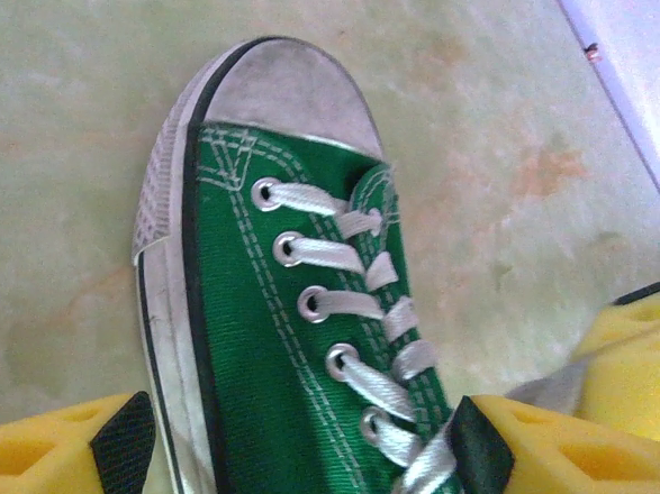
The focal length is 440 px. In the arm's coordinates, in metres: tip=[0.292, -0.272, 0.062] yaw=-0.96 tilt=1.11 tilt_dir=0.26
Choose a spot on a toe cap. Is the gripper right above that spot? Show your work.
Toe cap: pixel (289, 94)
Going straight down, the gripper lands at: (263, 400)
Error right in the image ≈ -0.004 m
Error up in the image ≈ 0.090 m
Image right, in the arm's axes = (cos(yaw), sin(yaw)) = (cos(-0.96), sin(-0.96)) = (0.574, -0.819)
Image up, in the arm's axes = (-sin(yaw), cos(yaw)) = (0.819, 0.574)
Move = error right × image right + error up × image up = -0.004 × (0.574, -0.819) + 0.090 × (0.819, 0.574) = (0.071, 0.055) m
Goal = tip + move = (0.292, -0.272) + (0.071, 0.055) = (0.363, -0.217) m
Distance to move = √(0.071² + 0.055²) = 0.090 m
Lined up (within 0.02 m)? 0.090 ≥ 0.02, so no
